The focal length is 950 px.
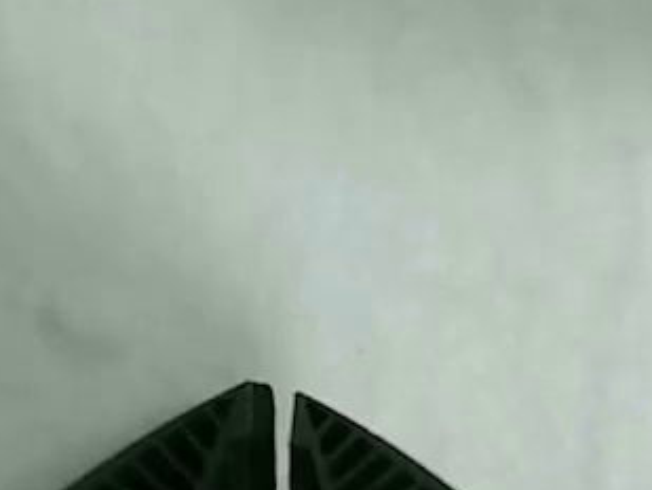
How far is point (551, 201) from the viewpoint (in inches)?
5.20

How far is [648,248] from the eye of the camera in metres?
0.133

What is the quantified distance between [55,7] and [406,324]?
0.063 meters

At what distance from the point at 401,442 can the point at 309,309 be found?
0.074 ft

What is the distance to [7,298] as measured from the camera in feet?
0.416

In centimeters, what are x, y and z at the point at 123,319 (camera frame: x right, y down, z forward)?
(-2.7, 1.0, 12.8)

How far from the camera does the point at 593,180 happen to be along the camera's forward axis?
132mm

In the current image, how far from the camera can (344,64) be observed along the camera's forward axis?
0.424 ft

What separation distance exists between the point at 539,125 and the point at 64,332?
0.070m

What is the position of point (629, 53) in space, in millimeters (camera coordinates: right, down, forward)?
(42, -26, 132)

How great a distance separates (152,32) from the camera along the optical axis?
127 mm

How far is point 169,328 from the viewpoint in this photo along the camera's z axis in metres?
0.128

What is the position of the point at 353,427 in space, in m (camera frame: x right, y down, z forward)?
(0.003, 0.022, 0.116)

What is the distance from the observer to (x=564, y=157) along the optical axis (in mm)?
132

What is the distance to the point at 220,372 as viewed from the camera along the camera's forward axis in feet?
0.424

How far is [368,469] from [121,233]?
4.6 centimetres
